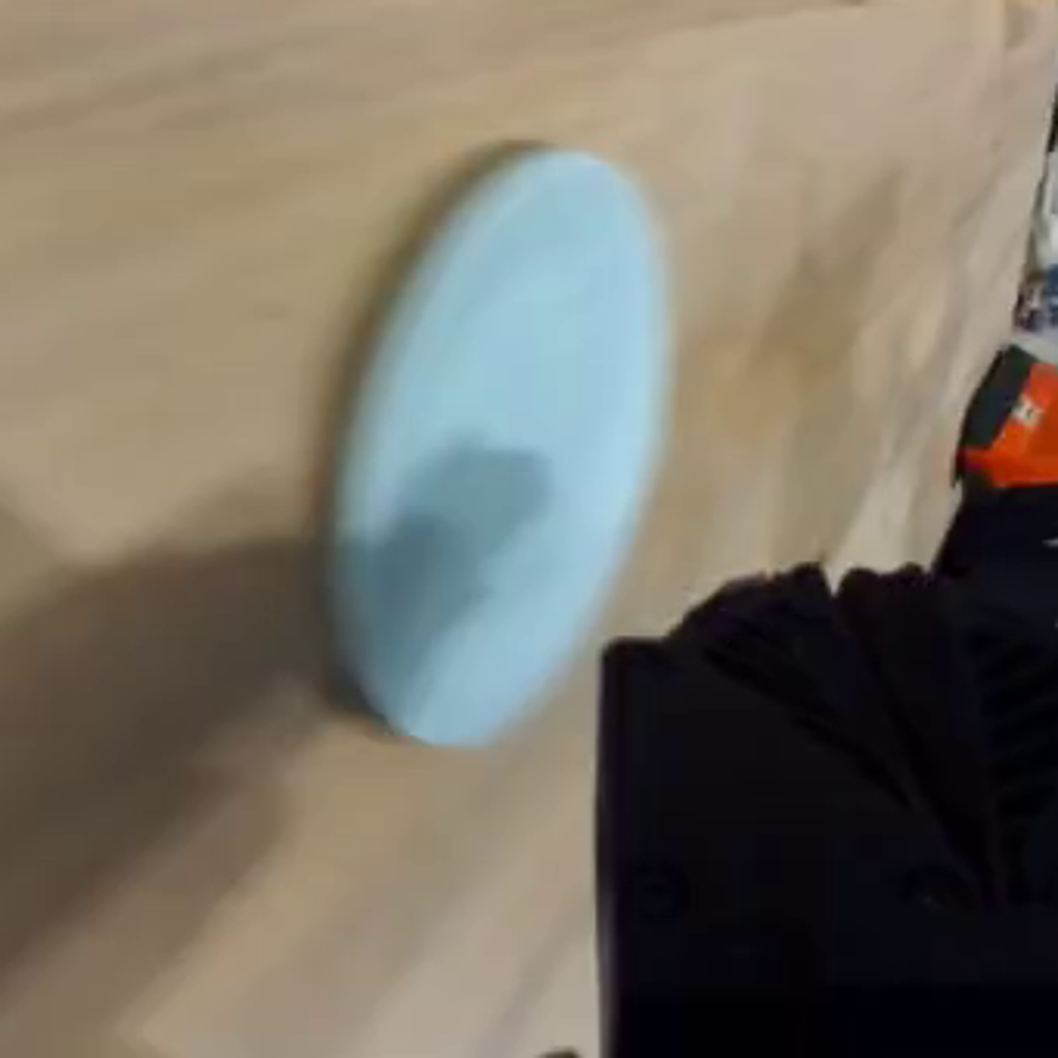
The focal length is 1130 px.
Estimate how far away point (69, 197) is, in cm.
12.1
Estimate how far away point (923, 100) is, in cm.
49.9
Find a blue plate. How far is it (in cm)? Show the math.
Location: (510, 411)
Edge pixels: (424, 740), (583, 156)
Size in pixels = sqrt((583 - 424)^2 + (740 - 156)^2) = 605 px
Real size: about 11.4 cm
Depth = focal length * real size / size in pixels = 1130 * 11.4 / 605 = 21.3 cm
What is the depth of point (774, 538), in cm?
43.6
